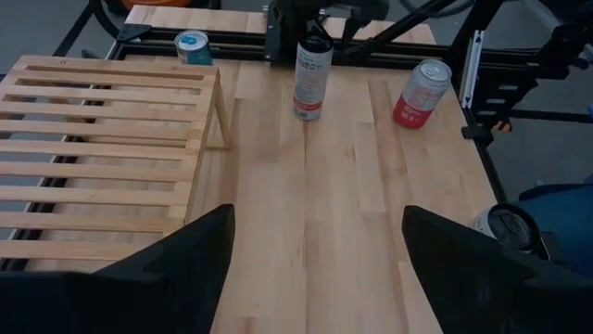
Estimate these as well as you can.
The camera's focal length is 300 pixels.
Relative to the camera, the point at [297, 197] sits at a depth of 0.489 m.
The range from the camera to the point at [396, 298] is 0.417 m.
Along the optical axis, the point at [105, 23] lies beyond the point at [186, 68] by 1.381 m.
Of the point at [182, 263] and the point at [384, 150], the one in front from the camera's view is the point at [182, 263].
The image puts the point at [572, 165] at a depth of 1.658 m.
